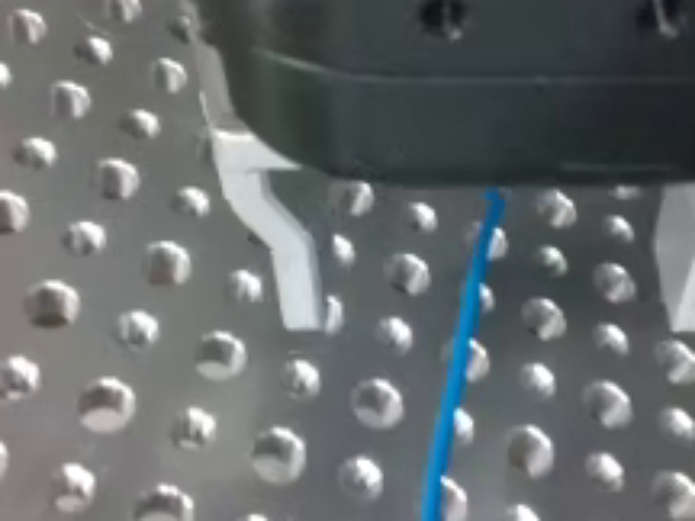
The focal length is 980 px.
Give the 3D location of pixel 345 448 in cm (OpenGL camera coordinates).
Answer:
(0.0, -3.1, -16.4)

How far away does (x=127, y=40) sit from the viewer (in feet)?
0.66

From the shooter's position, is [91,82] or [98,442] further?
[91,82]

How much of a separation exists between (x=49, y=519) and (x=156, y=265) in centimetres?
4.8

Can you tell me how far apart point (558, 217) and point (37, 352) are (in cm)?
10.5

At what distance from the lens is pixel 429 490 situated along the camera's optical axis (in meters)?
0.16

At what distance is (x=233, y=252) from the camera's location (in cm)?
18.0

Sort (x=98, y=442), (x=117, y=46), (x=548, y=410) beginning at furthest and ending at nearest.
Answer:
(x=117, y=46)
(x=548, y=410)
(x=98, y=442)

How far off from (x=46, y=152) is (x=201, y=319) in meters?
0.04

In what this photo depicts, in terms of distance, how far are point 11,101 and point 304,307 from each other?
0.07 meters

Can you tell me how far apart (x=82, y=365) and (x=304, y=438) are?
0.04 meters

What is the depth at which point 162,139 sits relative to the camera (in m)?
0.19

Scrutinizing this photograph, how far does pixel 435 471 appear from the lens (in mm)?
165

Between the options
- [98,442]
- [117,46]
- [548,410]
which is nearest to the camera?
[98,442]

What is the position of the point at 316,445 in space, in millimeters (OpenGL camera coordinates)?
(-5, -31, -163)

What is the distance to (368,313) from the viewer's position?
0.18 m

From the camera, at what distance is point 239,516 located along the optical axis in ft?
0.51

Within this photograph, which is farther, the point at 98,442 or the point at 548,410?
the point at 548,410

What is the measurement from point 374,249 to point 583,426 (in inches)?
2.02

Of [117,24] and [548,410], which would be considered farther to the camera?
[117,24]

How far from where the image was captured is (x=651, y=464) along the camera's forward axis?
175 mm

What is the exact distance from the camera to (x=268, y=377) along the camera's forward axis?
16.8 centimetres

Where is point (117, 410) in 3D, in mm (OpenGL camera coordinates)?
(-36, -24, -160)
